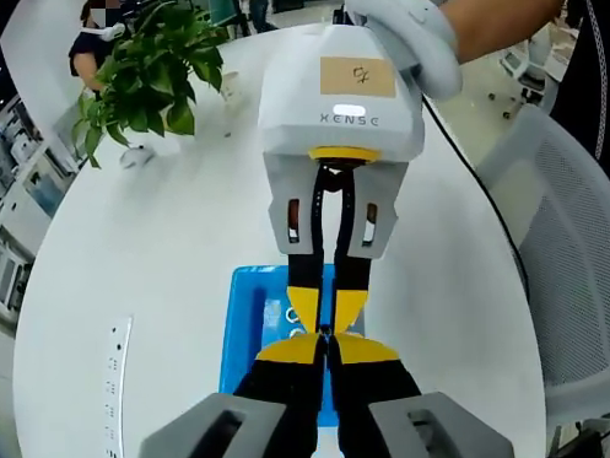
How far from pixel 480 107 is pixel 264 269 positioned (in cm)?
227.8

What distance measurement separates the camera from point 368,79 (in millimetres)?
74

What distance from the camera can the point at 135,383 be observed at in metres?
0.27

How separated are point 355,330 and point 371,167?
0.20m

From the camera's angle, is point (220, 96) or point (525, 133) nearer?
point (525, 133)

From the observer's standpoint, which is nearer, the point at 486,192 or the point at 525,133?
the point at 525,133

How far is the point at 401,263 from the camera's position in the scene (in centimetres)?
31.2

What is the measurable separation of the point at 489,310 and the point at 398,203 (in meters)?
0.20

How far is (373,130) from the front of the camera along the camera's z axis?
3.06 inches

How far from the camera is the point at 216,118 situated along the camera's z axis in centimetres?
61.7

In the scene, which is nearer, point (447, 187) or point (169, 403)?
point (169, 403)

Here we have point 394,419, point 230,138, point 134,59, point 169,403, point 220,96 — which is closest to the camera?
point 394,419

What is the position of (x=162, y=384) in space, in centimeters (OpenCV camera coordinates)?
(-19.6, 21.1, 26.5)

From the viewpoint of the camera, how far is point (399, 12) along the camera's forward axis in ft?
0.21

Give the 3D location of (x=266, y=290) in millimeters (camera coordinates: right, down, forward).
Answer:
(-49, 77, 320)

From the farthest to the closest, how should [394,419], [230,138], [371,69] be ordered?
[230,138], [371,69], [394,419]

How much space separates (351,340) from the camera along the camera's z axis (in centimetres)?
10.5

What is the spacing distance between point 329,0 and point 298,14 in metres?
0.97

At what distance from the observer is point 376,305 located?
28.9cm

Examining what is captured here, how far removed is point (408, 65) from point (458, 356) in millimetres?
291

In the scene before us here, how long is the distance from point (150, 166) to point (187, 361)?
19.07 inches

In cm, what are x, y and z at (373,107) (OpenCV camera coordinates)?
(2.2, -4.0, 7.6)

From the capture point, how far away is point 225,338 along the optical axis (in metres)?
0.24
